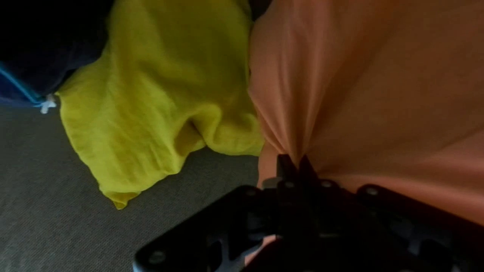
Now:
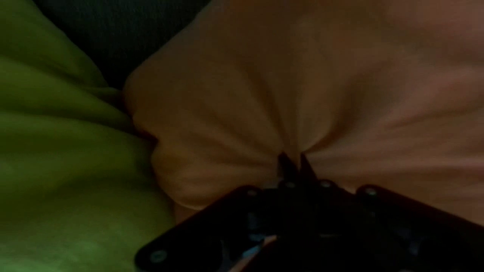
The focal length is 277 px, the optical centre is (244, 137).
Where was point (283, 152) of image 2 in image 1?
moved
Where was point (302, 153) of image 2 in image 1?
moved
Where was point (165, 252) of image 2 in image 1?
on the gripper
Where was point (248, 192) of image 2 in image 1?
on the gripper
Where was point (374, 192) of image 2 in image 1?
on the gripper
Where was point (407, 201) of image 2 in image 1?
on the gripper
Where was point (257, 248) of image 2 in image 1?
on the gripper
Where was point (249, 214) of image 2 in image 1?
on the gripper
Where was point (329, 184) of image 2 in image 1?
on the gripper
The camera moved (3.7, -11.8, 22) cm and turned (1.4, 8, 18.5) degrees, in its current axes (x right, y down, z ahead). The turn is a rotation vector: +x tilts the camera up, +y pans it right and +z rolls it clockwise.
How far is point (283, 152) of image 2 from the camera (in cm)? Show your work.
Same point in image 1: it moved, so can't triangulate
Estimated depth ~ 17.0 cm
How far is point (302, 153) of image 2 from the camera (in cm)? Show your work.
Same point in image 1: it moved, so can't triangulate
Estimated depth ~ 16.8 cm
